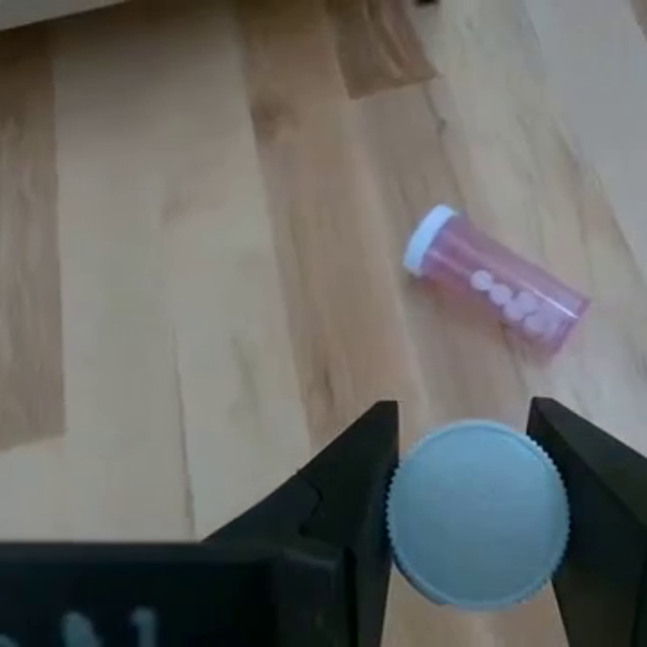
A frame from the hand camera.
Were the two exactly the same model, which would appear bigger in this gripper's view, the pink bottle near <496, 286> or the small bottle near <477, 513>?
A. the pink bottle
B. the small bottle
B
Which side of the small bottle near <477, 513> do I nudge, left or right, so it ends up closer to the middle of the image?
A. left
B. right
B
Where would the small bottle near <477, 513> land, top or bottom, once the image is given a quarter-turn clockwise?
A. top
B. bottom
B
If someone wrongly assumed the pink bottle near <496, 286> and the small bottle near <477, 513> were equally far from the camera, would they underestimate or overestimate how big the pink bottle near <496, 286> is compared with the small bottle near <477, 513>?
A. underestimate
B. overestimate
A
